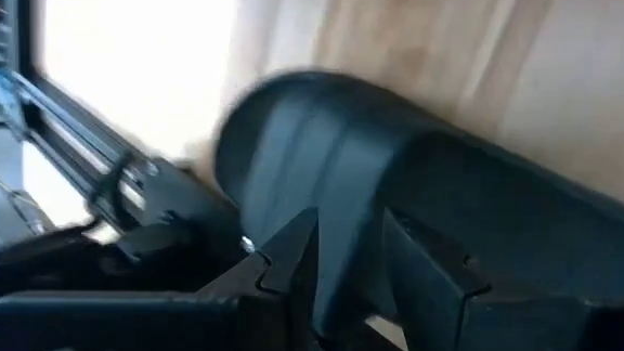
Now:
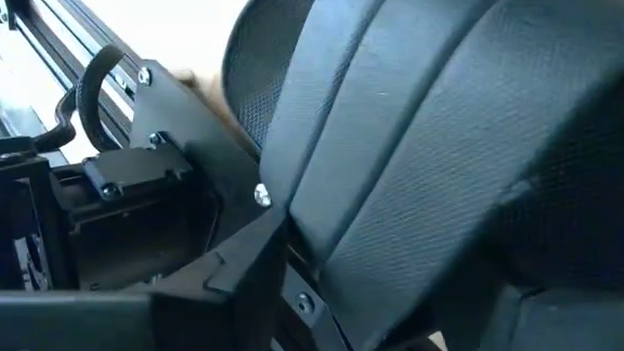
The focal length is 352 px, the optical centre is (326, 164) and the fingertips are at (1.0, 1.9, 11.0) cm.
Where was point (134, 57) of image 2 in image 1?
[144, 158]
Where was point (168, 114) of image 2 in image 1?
[172, 196]
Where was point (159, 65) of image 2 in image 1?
[165, 161]
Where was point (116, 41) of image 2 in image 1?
[127, 146]
